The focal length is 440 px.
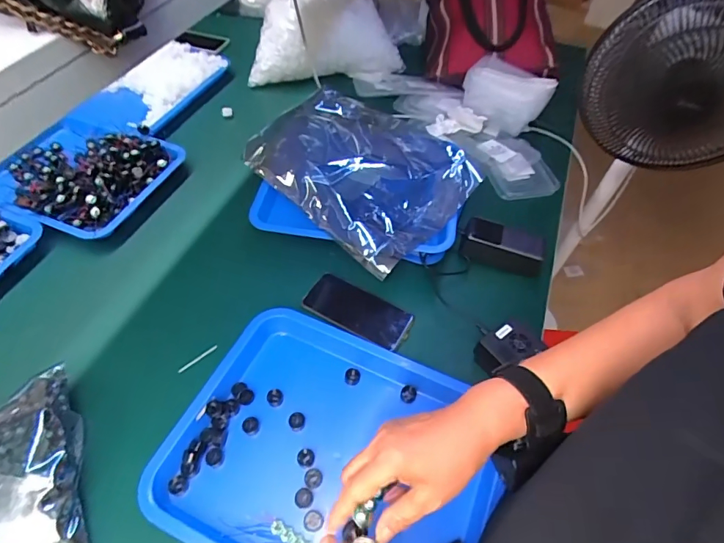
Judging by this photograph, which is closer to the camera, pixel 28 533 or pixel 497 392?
pixel 497 392

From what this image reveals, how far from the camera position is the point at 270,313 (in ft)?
2.074

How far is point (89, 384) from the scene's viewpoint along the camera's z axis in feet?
1.956

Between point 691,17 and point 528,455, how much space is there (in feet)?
2.249

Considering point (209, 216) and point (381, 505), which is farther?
point (209, 216)

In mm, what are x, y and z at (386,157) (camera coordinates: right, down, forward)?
(40, -188, 724)

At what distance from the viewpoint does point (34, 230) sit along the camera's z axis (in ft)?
2.317

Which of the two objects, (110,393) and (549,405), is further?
(110,393)

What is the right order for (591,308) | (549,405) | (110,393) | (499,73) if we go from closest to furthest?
1. (549,405)
2. (110,393)
3. (499,73)
4. (591,308)

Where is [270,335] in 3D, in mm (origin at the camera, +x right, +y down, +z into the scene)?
(-133, 93, 637)

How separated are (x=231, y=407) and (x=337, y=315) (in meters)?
0.197

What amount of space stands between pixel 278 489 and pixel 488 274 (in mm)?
458

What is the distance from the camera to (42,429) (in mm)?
505

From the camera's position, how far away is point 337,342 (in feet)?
2.040

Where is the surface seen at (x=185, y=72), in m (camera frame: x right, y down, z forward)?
(-0.361, -0.407, 0.899)

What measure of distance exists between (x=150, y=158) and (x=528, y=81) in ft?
2.319

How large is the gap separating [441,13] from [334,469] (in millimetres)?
867

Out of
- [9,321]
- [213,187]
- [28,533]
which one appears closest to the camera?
[28,533]

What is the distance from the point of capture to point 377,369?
0.614 metres

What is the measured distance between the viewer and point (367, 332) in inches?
25.98

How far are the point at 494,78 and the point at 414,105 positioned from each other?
0.544 feet

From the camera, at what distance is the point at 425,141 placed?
739 mm

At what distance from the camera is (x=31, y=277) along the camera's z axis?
0.719 meters
